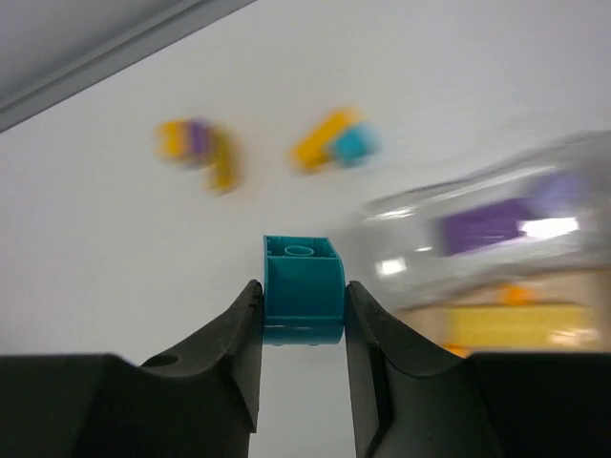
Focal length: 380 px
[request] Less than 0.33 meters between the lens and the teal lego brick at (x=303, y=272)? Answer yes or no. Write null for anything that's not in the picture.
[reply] yes
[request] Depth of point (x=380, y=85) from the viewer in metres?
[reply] 0.338
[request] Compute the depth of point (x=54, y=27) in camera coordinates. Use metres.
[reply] 0.414
